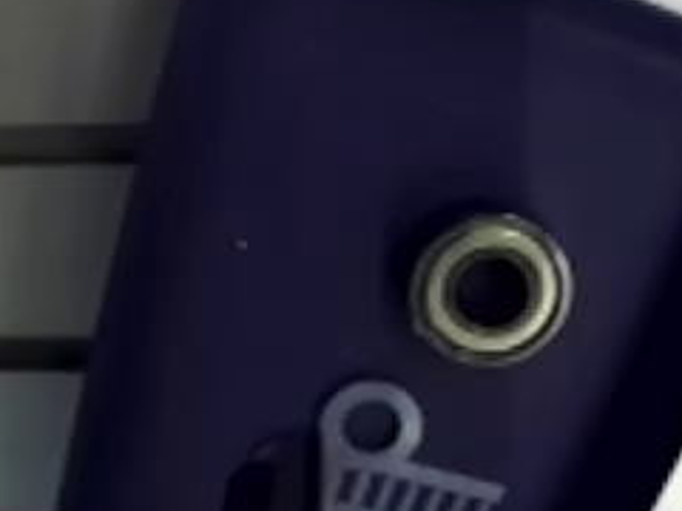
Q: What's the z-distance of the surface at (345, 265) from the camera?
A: About 23.4 cm
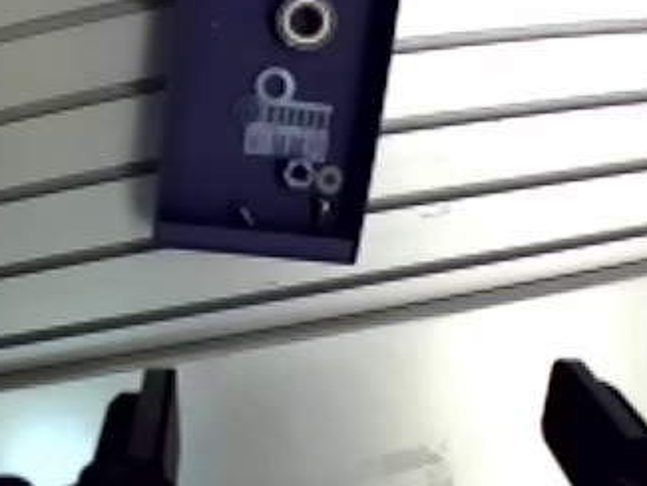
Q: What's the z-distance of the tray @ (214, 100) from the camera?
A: About 44.7 cm
